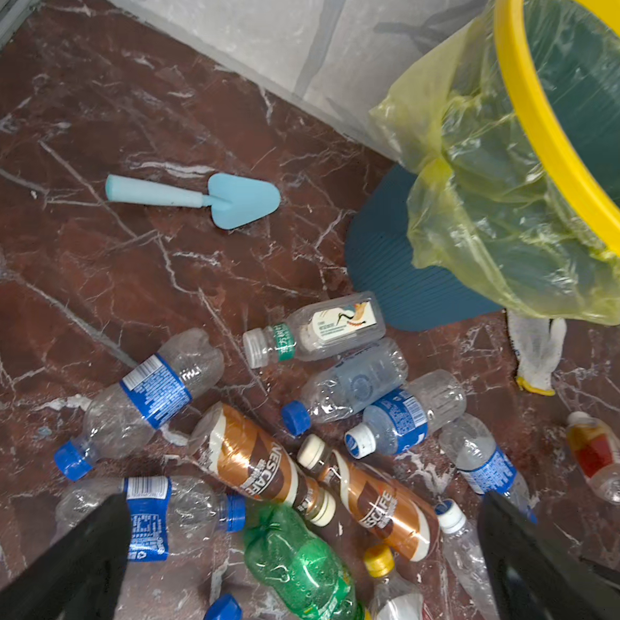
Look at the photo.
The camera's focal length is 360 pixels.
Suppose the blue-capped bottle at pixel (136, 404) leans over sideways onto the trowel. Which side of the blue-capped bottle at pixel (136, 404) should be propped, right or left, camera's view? Right
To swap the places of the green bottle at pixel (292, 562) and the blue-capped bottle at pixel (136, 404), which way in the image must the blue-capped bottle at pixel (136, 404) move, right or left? Right
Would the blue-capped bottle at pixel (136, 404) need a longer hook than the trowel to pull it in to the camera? No
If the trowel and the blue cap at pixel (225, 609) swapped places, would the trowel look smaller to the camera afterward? No
